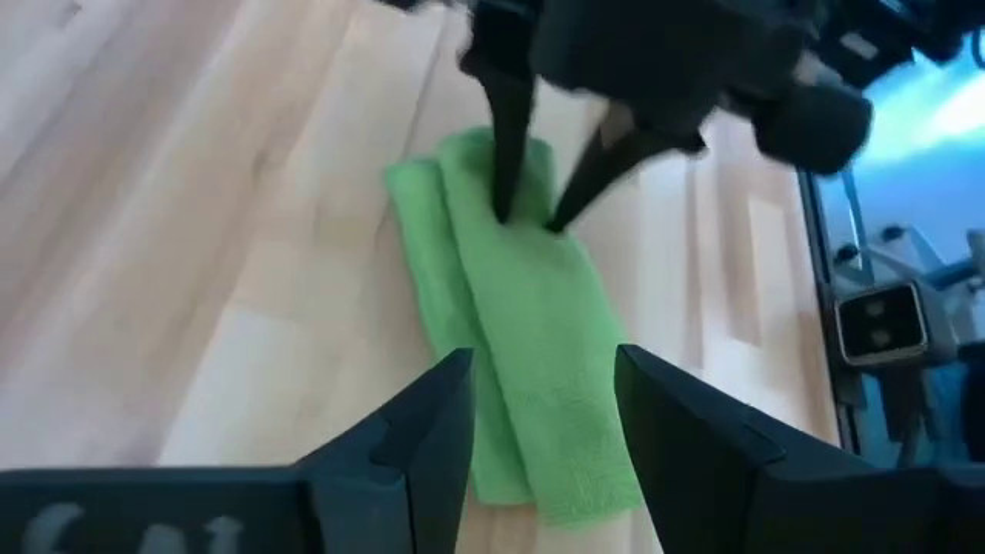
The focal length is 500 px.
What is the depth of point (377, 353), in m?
0.19
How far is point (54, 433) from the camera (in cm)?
14.6
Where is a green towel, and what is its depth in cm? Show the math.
Location: (511, 294)
Edges: (462, 134), (585, 523)
Span in the image = √((585 − 462)² + (523 − 134)²) = 408 px
Real span ≈ 17.5 cm
Distance from the camera = focal length × real span ÷ span in the image = 500 × 17.5 ÷ 408 = 21.4 cm
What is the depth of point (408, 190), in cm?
22.1
